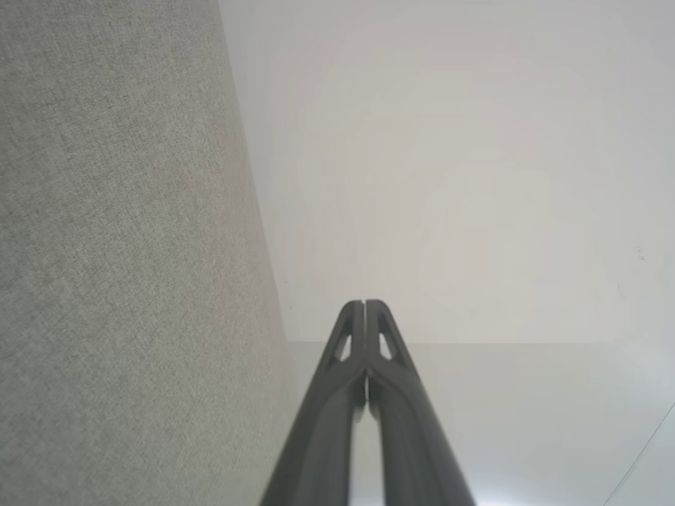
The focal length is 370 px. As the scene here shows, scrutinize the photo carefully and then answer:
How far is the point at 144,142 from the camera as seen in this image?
216 millimetres

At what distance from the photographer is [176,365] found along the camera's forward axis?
25.1 cm

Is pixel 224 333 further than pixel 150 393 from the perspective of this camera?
Yes

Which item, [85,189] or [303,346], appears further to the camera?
[303,346]

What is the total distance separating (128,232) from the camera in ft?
0.669

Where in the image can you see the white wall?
[493,176]

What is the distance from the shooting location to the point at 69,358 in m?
0.171

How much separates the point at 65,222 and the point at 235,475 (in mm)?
287

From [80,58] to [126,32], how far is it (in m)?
0.042

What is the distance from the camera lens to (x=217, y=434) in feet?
1.033

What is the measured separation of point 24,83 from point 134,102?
0.065m

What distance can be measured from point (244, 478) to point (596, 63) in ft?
2.013

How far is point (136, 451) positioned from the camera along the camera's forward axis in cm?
21.5

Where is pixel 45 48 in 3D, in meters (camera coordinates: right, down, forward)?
(-0.116, -0.082, 0.153)

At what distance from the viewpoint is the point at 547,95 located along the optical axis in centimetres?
45.9

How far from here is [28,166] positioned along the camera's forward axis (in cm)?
14.9

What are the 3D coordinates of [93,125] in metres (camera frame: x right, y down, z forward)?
(-0.113, -0.059, 0.180)

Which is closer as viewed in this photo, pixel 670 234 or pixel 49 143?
pixel 49 143
